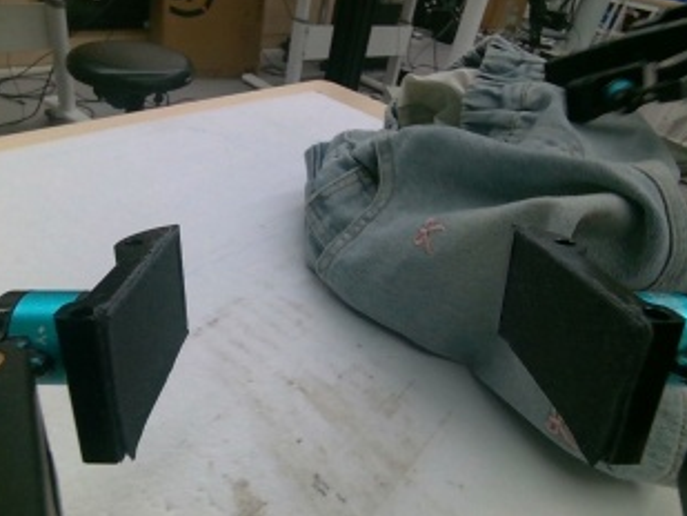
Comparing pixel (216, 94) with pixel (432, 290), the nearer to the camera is pixel (432, 290).
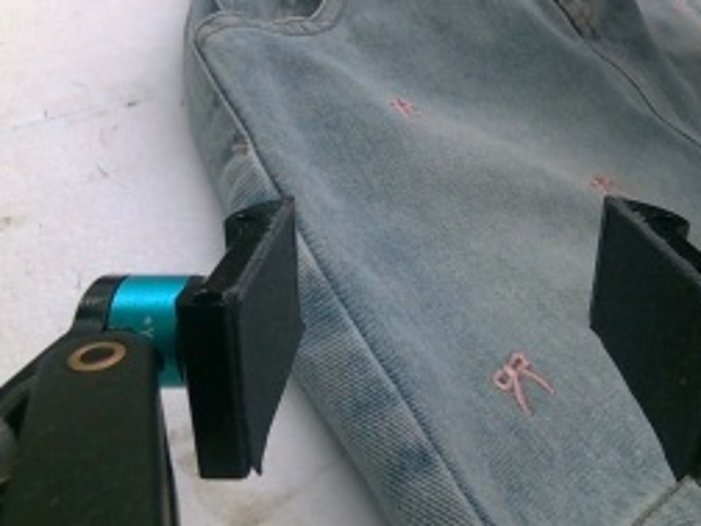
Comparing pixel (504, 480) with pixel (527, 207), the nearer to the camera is pixel (504, 480).
